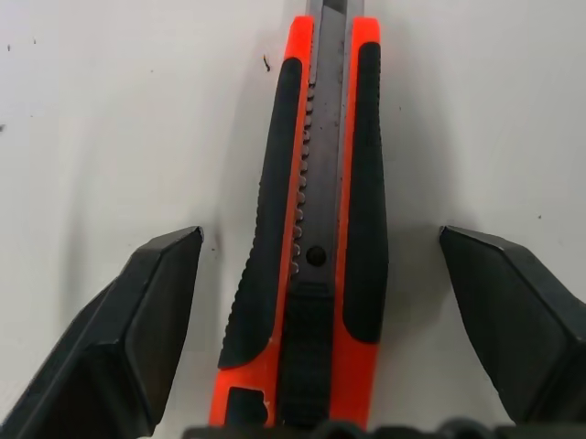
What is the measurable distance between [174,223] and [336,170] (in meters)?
0.049

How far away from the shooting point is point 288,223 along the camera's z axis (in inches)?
3.30

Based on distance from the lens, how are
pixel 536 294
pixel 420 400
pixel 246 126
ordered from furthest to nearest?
pixel 246 126 > pixel 420 400 > pixel 536 294

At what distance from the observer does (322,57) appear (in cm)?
9.9

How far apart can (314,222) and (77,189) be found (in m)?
0.073

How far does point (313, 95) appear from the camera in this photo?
0.096 meters

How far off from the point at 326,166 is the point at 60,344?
66mm

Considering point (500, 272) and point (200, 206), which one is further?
point (200, 206)

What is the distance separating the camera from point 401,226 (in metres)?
0.101

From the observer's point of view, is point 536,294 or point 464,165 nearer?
point 536,294

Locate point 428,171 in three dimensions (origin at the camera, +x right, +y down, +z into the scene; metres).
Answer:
(0.038, -0.014, 0.103)

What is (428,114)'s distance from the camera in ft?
0.349

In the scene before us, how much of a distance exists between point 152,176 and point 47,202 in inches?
1.29

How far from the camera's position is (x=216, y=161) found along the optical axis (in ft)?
0.347

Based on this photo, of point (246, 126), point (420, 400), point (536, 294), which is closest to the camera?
point (536, 294)

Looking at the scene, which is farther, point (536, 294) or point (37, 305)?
point (37, 305)

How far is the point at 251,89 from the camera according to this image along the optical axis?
0.110 m

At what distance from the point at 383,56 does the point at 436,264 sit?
0.065 m

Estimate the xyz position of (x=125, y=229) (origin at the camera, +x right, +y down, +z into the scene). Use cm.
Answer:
(-4.8, 0.2, 10.4)

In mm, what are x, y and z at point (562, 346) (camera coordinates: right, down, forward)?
(44, 21, 59)

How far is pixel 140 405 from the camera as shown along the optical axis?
65mm

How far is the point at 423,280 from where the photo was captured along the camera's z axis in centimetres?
9.7

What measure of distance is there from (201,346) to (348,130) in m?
0.067
